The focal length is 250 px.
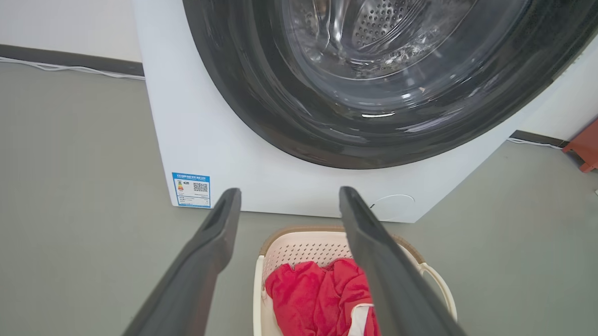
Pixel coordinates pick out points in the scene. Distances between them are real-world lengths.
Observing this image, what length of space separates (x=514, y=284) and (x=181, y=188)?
2.968ft

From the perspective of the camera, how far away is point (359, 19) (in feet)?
1.14

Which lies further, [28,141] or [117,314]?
[28,141]

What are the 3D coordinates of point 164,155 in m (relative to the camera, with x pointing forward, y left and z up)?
(0.470, 0.259, 0.024)

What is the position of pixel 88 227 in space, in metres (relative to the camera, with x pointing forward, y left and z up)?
(0.511, 0.458, -0.129)

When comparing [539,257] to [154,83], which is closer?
[154,83]

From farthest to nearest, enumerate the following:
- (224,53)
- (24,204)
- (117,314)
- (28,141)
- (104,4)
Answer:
1. (104,4)
2. (28,141)
3. (24,204)
4. (117,314)
5. (224,53)

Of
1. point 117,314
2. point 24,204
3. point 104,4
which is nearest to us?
point 117,314

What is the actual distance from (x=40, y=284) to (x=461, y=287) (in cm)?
91.2

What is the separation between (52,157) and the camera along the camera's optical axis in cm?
60.9

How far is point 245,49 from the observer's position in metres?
0.31

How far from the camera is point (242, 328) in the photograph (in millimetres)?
443

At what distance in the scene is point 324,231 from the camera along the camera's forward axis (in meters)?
0.47

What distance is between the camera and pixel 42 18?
0.86 meters

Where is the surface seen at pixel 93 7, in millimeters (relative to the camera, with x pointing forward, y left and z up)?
(860, 745, 583)

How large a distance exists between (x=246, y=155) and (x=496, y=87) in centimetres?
42.5

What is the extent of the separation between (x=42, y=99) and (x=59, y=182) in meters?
0.40

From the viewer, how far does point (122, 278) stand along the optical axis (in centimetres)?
45.7

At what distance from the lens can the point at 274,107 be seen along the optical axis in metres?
0.37

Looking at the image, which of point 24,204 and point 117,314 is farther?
point 24,204

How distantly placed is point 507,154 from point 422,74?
1127 millimetres

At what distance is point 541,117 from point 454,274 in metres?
1.13

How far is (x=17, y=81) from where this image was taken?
0.78 meters
